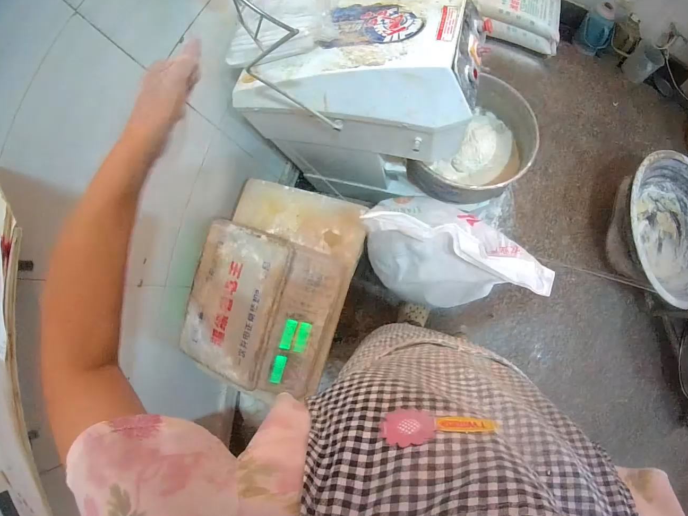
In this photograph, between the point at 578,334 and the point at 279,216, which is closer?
the point at 279,216

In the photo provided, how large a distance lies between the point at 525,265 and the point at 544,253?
685mm

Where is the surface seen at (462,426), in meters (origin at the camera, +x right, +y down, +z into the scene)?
(0.075, 0.113, 0.187)

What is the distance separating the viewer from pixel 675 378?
0.825m

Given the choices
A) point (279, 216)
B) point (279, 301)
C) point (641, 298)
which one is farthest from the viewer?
point (641, 298)

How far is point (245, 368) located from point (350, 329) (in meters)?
0.703

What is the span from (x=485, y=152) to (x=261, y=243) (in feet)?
2.249

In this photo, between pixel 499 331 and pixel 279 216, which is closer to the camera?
pixel 279 216

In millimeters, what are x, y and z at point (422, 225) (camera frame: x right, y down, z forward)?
(170, -72, 697)

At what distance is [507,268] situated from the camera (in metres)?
0.638

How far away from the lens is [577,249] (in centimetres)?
112.4

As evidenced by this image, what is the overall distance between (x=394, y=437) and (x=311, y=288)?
0.514 metres

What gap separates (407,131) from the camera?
1.903 feet

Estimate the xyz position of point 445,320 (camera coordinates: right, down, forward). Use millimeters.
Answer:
(385, 241, 1196)

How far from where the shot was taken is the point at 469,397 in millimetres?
260

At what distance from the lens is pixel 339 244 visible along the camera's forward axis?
2.465 ft

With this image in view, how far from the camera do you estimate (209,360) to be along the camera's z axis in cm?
67.0

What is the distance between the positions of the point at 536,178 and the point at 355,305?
3.074 ft

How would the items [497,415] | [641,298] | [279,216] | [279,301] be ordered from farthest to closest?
[641,298] → [279,216] → [279,301] → [497,415]

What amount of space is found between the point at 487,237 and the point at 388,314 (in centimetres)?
60.3

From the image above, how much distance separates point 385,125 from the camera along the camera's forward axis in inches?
22.71

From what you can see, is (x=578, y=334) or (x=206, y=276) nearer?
(x=206, y=276)

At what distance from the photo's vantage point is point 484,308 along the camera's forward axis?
3.892 feet
